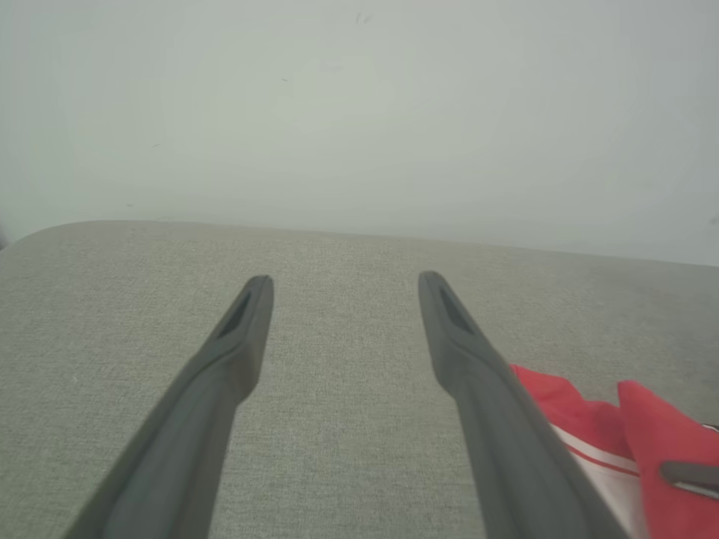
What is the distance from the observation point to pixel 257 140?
23.80 inches

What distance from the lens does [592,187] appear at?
0.663 meters

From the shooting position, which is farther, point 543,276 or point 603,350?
point 543,276

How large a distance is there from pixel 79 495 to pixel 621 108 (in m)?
0.813

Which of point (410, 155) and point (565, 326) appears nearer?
point (565, 326)

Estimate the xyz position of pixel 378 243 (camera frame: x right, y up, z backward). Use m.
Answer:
(0.024, 0.034, -0.476)

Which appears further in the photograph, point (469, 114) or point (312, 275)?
point (469, 114)

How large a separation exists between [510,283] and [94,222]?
535 mm

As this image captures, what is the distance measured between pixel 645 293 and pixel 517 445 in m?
0.492

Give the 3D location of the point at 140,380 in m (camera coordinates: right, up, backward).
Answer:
(-0.158, -0.080, -0.266)

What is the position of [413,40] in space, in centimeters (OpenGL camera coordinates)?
(8.1, 34.3, -53.3)

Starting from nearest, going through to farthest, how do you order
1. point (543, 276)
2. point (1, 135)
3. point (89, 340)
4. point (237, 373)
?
point (237, 373), point (89, 340), point (543, 276), point (1, 135)

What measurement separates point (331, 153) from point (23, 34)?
487 millimetres

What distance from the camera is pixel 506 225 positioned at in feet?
2.295

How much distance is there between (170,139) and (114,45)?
0.149 meters

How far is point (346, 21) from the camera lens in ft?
1.702

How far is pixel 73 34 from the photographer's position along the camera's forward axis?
51.3 cm

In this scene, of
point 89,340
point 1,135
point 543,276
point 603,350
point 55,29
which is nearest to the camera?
point 89,340

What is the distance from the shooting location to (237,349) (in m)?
0.078

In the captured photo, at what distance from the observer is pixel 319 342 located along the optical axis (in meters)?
0.312

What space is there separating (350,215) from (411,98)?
22.4cm

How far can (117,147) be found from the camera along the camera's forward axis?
0.609m

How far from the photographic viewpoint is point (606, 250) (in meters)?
0.736
